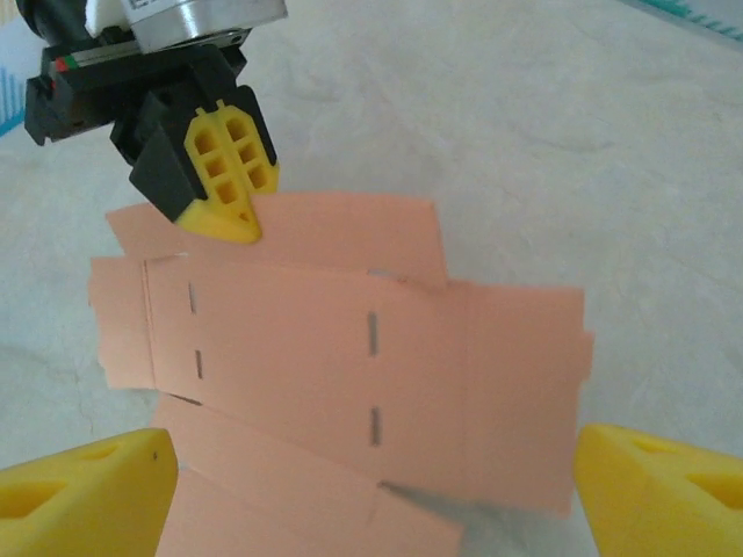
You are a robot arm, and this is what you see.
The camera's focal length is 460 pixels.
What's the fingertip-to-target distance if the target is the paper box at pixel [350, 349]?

Right now, the paper box at pixel [350, 349] is 4.9 in from the gripper tips.

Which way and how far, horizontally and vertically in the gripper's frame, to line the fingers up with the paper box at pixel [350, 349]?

Aligning the claw with the paper box at pixel [350, 349] in the end effector's frame takes 0.4 in to the left and 2.1 in down.

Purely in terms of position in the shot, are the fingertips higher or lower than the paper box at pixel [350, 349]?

The fingertips are lower in the shot.

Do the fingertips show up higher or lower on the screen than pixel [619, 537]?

In the camera image, the fingertips appear higher than pixel [619, 537].

